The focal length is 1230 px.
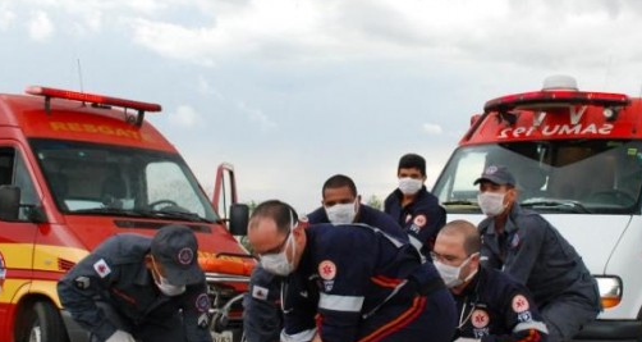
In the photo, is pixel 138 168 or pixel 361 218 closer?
pixel 361 218

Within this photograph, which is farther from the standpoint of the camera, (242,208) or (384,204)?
(242,208)

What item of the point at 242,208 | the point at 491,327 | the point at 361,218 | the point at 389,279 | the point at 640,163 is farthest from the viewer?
the point at 242,208

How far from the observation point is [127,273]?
6.83 meters

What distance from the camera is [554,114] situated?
32.3 ft

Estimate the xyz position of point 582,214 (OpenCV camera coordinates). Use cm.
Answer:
(193, 32, 909)

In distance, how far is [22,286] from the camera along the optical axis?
32.7ft

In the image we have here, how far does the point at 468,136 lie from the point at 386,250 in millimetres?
5050

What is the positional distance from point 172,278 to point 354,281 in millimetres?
1671

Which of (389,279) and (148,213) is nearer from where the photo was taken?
(389,279)

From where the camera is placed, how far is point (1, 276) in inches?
402

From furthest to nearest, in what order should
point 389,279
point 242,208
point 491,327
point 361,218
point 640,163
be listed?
1. point 242,208
2. point 640,163
3. point 361,218
4. point 491,327
5. point 389,279

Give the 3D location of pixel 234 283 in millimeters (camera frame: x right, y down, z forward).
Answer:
(-690, 899, 9772)

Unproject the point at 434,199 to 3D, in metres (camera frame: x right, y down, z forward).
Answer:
(0.83, 0.21, 8.98)

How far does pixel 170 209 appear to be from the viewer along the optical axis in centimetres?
1076

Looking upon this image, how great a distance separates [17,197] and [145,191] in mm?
1284

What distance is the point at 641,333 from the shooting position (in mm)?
8758

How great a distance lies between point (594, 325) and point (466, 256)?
8.49 feet

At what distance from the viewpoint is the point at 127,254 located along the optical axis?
6811 millimetres

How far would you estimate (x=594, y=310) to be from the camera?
7.48 m

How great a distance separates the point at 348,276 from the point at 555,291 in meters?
2.55

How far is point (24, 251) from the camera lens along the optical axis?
10.0 meters

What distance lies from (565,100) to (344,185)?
2281mm
